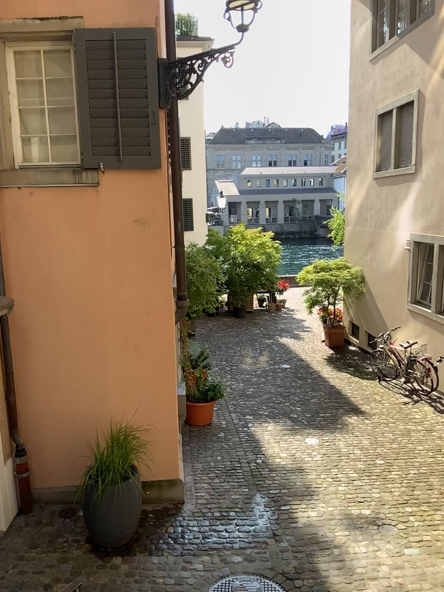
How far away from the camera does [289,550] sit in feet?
14.7

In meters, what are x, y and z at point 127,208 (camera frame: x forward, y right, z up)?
(4.80, -0.93, 0.84)

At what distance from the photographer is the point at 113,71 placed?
4.55m

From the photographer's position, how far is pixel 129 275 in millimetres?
4910

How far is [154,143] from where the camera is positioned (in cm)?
464

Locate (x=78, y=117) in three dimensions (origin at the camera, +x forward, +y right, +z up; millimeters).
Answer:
(4633, -1357, 1658)

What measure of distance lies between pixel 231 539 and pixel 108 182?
3.61 meters

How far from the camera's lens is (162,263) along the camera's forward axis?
487cm

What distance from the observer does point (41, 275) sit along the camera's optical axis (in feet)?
16.0

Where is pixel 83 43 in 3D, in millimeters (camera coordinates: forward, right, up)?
(4508, -1278, 2291)

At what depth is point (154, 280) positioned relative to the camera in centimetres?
491

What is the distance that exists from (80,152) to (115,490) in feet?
10.3

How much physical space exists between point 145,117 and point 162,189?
0.67m

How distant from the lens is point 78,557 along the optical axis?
448 centimetres

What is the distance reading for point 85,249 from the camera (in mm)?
4855
